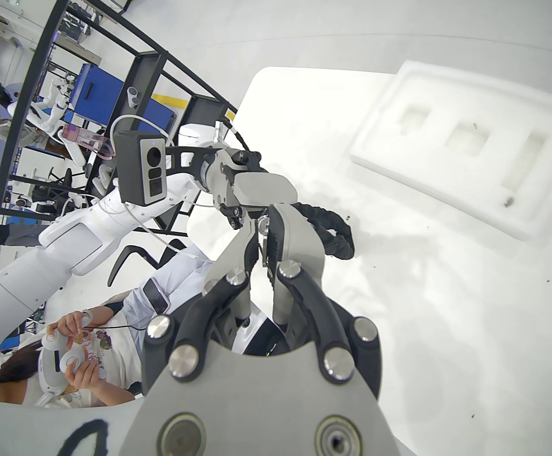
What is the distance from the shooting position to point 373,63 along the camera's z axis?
3.518 ft

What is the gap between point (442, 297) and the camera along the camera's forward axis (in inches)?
12.56

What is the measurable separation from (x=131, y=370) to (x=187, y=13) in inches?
141.19

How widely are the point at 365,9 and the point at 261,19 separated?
0.88 m

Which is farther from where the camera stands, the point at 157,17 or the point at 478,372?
the point at 157,17

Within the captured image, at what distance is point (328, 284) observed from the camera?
42.5 cm

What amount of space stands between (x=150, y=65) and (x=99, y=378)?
3.827 feet

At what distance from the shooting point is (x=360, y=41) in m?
1.13

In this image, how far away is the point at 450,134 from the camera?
326mm

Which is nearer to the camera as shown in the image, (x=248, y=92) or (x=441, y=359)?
(x=441, y=359)

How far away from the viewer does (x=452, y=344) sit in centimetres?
29.9

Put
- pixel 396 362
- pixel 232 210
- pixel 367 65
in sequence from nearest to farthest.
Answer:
pixel 232 210 < pixel 396 362 < pixel 367 65

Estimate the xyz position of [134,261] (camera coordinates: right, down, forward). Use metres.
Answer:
(-1.411, 0.463, 2.095)

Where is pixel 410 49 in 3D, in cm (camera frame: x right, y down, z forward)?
(71.9, -85.7, 97.8)

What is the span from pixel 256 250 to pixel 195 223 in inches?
24.89

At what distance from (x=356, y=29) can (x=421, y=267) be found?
1478 mm

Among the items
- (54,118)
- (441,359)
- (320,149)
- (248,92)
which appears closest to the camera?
(441,359)

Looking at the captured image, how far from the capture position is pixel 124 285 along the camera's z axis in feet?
6.94

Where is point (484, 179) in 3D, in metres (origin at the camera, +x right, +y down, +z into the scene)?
(0.327, -0.056, 0.290)

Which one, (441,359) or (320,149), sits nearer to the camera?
(441,359)

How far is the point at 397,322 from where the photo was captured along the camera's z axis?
0.35 meters

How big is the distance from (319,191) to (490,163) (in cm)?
29.4

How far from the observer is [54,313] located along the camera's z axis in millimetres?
3458
